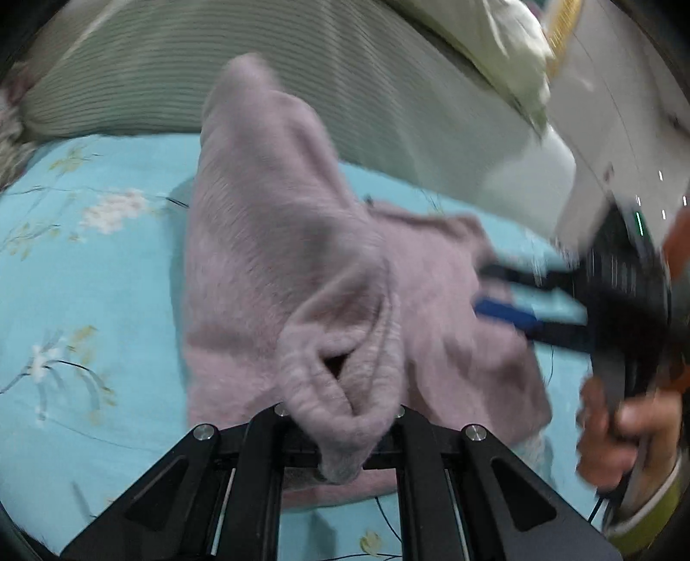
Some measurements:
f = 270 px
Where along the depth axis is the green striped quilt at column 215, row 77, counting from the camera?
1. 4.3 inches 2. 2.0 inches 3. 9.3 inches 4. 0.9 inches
3
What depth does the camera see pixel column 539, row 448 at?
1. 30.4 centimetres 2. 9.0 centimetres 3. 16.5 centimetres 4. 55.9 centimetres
3
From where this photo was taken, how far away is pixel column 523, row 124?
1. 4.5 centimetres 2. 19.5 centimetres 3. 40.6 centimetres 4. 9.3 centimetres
3
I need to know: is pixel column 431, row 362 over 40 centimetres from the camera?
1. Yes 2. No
2
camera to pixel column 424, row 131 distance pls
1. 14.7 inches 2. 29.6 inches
1
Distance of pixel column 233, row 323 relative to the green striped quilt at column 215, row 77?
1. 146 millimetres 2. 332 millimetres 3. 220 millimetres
2
